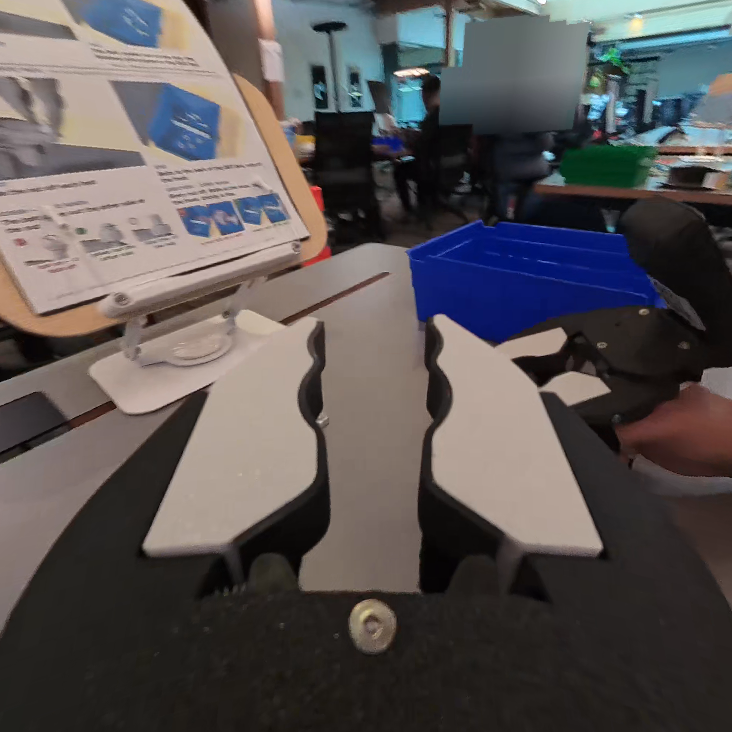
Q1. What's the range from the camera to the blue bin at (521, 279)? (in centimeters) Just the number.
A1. 42.6

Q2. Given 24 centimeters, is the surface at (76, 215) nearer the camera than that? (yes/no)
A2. No.

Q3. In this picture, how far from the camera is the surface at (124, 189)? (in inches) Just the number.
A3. 14.6

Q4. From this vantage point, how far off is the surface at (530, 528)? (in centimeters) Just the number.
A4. 6.5

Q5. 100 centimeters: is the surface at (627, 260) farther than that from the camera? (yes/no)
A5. No.

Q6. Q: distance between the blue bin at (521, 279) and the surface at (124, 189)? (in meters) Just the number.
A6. 0.404

